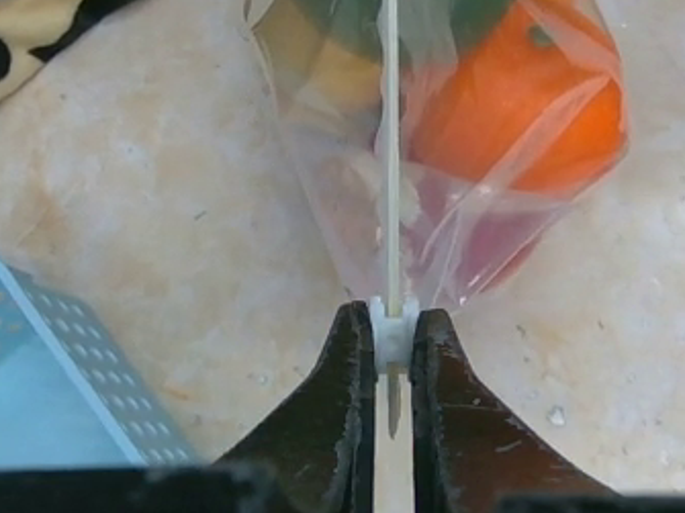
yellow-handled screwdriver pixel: not in view
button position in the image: no button in view
the point at (532, 142) compared to the point at (131, 313), nearer: the point at (532, 142)
bag position in the image: (438, 43)
